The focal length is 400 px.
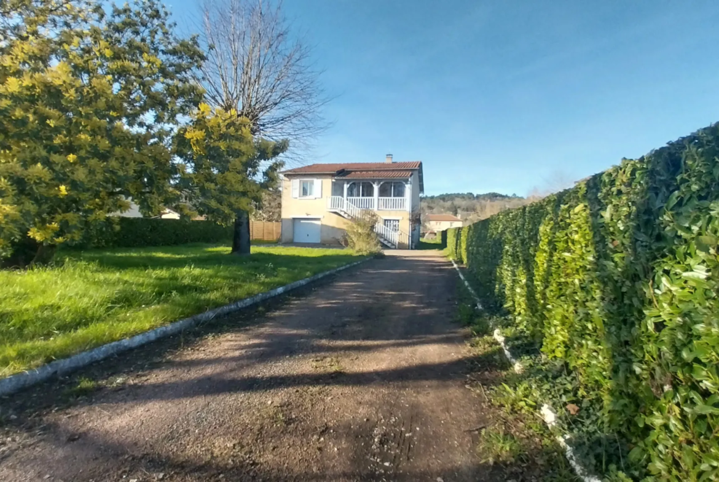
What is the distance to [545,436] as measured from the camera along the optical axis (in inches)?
121

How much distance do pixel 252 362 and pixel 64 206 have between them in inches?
213

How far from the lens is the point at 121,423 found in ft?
10.2

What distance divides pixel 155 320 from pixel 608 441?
528 cm

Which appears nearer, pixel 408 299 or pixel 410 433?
pixel 410 433

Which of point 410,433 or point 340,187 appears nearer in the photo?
point 410,433

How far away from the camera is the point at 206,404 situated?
349cm

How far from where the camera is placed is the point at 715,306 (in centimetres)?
177

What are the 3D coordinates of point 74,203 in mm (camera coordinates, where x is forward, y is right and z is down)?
(7449, -5243, -690)

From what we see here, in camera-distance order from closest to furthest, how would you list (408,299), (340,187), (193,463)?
(193,463) → (408,299) → (340,187)

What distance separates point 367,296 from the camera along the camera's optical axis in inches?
363

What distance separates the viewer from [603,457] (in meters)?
2.58

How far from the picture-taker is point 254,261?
12.9 metres

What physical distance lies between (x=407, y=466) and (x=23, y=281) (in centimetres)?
680

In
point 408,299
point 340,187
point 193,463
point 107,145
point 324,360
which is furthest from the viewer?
point 340,187

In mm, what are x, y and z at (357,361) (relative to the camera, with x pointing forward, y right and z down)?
(4738, -25, 1410)

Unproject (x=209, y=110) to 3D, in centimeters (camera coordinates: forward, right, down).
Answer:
(924, -343, -299)

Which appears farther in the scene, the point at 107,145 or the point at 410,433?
the point at 107,145

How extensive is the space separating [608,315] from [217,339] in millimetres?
4488

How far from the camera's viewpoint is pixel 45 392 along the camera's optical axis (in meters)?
3.61

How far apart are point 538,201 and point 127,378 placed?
5.60 meters

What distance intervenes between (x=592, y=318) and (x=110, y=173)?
7.93 m

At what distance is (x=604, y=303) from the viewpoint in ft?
9.91
